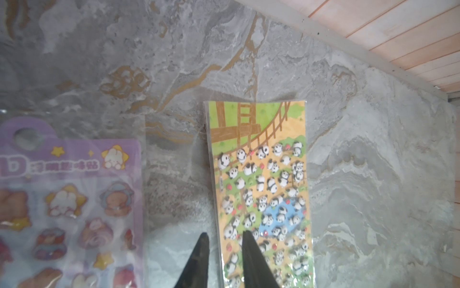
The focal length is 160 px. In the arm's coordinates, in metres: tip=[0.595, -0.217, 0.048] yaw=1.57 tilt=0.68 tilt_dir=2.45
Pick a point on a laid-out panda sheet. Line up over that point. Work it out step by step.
Laid-out panda sheet: pixel (261, 186)
Going straight down, the gripper lands at: (211, 223)
Gap right in the picture ≈ 0.044 m
Gap up in the picture ≈ 0.021 m
Picture right, in the arm's axes = (cos(yaw), sin(yaw)) = (cos(1.57), sin(1.57)) = (0.001, 1.000)
Picture up, in the arm's axes = (-sin(yaw), cos(yaw)) = (-1.000, 0.001)
Move = gap right × picture right + gap up × picture up = 0.044 × (0.001, 1.000) + 0.021 × (-1.000, 0.001) = (-0.021, 0.044) m
Goal = tip + move = (0.595, -0.217) + (-0.021, 0.044) = (0.574, -0.173) m
Distance to move = √((-0.021)² + 0.044²) = 0.049 m
Lined up before moving (within 0.02 m)? 0.049 ≥ 0.02, so no
